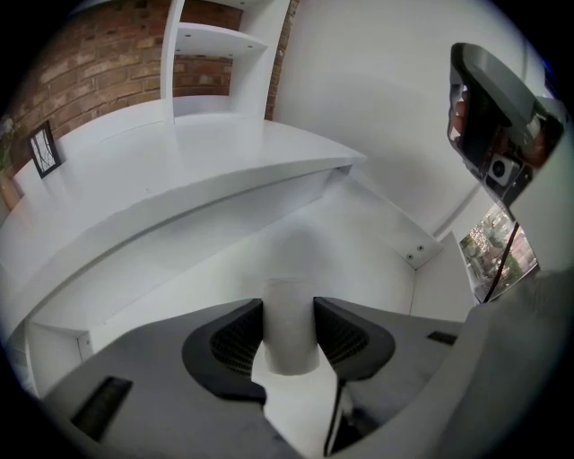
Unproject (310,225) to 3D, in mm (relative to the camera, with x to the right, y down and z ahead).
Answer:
(40, -5, 238)

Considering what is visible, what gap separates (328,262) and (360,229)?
117 mm

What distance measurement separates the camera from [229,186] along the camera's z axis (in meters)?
0.082

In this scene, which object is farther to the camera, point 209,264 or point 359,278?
point 359,278

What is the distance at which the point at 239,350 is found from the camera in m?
0.062

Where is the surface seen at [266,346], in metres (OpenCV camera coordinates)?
(-0.016, 0.089, 0.082)

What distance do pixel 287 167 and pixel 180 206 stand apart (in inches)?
3.28

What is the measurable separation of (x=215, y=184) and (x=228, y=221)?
0.277 feet

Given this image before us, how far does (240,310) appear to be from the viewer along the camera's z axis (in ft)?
0.241

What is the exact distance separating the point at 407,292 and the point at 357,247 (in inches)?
4.82

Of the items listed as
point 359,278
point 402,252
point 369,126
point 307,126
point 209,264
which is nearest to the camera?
point 209,264

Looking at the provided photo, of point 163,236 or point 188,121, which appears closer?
point 163,236

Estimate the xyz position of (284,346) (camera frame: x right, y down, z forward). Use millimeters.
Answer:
(-3, 82, 77)

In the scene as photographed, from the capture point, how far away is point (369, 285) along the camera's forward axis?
0.176 meters

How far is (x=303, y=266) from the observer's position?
7.13 inches

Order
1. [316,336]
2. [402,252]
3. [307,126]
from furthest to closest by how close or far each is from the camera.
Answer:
[307,126] → [402,252] → [316,336]

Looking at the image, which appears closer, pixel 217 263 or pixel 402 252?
pixel 217 263

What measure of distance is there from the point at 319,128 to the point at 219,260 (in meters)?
0.728

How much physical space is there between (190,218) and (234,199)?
0.049 meters

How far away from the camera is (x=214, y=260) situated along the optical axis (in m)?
0.161

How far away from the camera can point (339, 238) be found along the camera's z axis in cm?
23.0

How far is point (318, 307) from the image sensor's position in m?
0.087

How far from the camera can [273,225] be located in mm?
221
